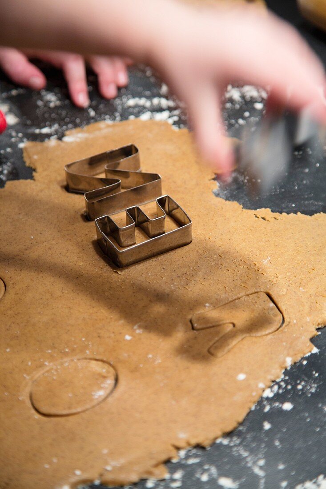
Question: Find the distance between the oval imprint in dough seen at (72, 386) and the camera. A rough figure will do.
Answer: ~274 mm.

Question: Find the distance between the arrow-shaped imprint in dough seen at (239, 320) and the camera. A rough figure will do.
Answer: ~292 mm.

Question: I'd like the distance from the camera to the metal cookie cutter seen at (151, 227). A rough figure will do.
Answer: ~321 mm.

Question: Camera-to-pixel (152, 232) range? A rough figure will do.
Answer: ~323 mm.

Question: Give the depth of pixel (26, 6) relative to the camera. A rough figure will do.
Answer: ~261 mm.

